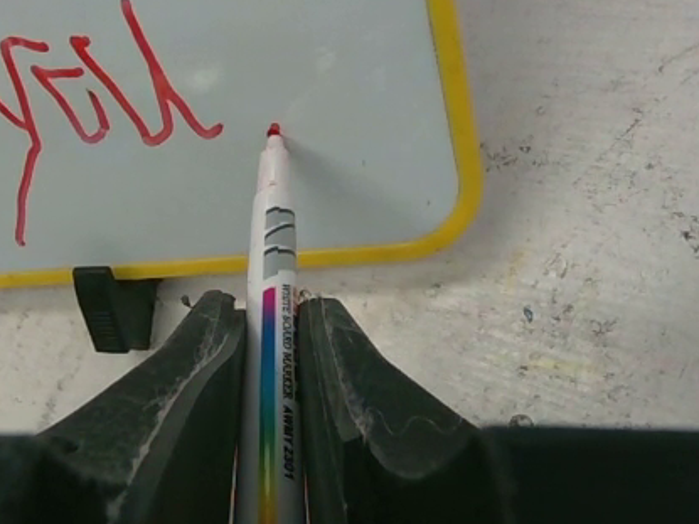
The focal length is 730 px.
Operator: Please tell me whether point x=625, y=379 or point x=145, y=391 is farther from the camera. Tell me briefly.
Robot: It's point x=625, y=379.
Operator: What is the depth value of point x=477, y=37, in inches? Tell me briefly.
Robot: Depth: 9.8in.
Operator: distance from camera to point x=196, y=390, in inches? Tell me briefly.
Robot: Depth: 3.6in.
Operator: Along the viewing direction, how far away is point x=464, y=17, in inches? Tell me briefly.
Robot: I'd estimate 9.9in.
